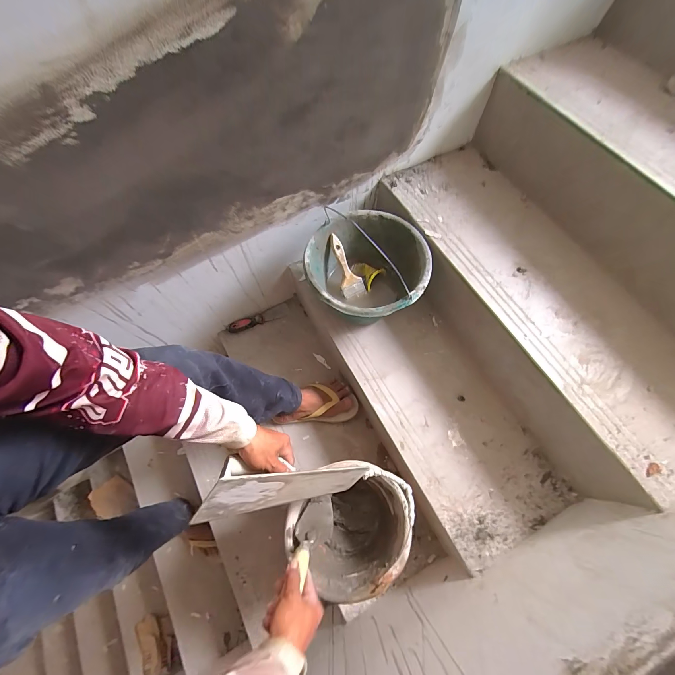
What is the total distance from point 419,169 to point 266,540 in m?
1.106

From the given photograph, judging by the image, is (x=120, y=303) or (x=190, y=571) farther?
(x=190, y=571)

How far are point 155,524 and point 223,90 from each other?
1008 millimetres

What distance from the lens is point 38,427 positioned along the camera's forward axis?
382 mm

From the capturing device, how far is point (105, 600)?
1290mm

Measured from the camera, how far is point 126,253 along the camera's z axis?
0.573m

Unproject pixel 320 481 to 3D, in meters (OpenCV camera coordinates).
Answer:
(-0.029, 0.245, 0.510)

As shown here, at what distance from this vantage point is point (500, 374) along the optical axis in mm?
686

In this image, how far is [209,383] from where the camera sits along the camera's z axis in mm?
486

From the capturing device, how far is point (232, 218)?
619 mm

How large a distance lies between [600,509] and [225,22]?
955 millimetres

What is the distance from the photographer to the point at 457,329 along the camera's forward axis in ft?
2.418

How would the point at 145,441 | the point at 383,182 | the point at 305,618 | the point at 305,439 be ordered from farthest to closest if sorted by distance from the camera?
the point at 145,441 > the point at 305,439 > the point at 383,182 > the point at 305,618

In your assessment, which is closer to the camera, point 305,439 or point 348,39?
point 348,39

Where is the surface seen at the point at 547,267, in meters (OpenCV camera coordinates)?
(0.447, -0.149, 0.634)

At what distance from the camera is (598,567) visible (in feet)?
1.449

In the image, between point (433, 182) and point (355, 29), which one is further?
point (433, 182)

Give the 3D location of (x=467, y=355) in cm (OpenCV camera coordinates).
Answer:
(31.6, 4.4, 72.4)

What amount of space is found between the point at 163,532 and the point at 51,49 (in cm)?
103.9

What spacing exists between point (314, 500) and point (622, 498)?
0.601m

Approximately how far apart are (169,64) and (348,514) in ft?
2.980

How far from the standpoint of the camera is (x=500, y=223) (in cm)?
67.9

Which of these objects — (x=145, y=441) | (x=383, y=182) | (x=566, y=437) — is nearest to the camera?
(x=566, y=437)
